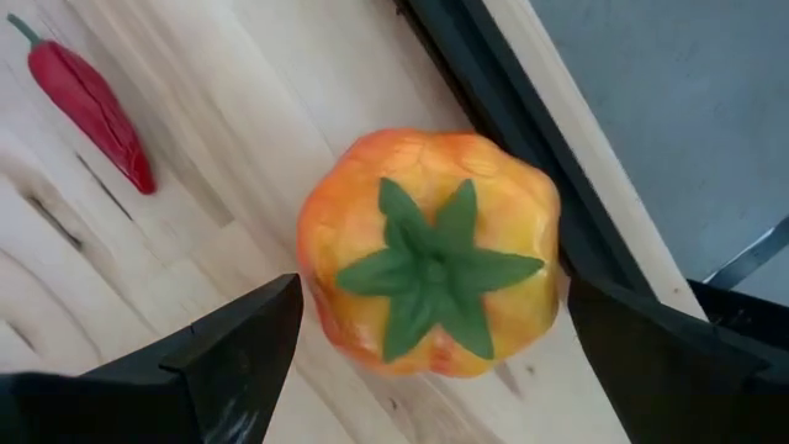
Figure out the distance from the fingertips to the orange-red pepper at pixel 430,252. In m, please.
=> ~0.014 m.
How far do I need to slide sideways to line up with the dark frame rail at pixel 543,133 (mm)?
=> 42 mm right.
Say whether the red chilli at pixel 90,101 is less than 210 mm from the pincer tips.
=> Yes.
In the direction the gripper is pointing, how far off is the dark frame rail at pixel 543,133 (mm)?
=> ~52 mm.
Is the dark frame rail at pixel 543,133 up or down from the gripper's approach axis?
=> Up.
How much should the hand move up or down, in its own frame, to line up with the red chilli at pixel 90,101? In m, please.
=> 0.047 m up.
